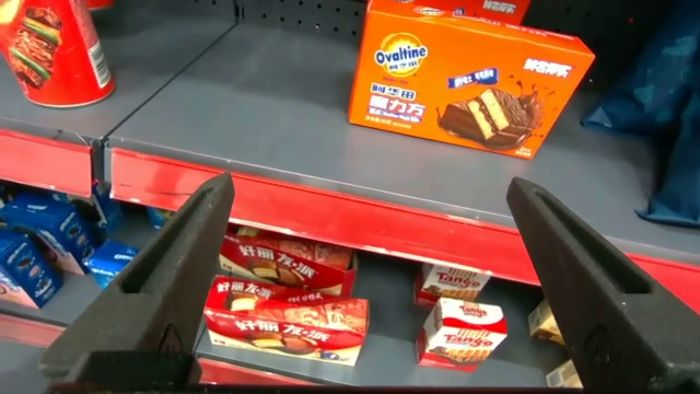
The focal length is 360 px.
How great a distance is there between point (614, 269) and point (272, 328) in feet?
1.640

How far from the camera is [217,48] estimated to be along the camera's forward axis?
428 millimetres

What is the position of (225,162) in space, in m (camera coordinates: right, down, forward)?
(-0.098, -0.025, 0.288)

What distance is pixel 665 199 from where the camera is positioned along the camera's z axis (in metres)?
0.301

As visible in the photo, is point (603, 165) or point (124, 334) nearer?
point (124, 334)

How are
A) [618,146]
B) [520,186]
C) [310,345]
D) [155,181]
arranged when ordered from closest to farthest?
[520,186], [155,181], [618,146], [310,345]

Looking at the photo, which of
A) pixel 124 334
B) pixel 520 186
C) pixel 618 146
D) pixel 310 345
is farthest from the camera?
pixel 310 345

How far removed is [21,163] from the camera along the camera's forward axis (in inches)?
11.35

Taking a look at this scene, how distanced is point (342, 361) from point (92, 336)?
55.3 centimetres

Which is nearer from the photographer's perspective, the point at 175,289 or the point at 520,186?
the point at 175,289

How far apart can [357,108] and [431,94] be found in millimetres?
69

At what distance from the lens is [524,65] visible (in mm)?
291

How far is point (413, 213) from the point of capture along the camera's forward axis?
10.87 inches

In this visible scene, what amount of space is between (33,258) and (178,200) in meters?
0.434

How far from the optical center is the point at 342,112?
362 millimetres

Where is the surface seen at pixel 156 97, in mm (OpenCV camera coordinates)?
(-181, -91, 338)

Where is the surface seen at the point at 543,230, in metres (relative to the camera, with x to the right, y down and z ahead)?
(0.054, 0.010, 0.099)

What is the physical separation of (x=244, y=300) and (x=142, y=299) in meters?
0.478

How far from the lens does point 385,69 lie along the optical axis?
0.312 m

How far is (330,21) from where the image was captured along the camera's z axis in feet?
1.587

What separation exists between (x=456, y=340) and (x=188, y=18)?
1.931 ft

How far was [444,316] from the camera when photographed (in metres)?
0.515

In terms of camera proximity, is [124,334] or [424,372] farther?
[424,372]
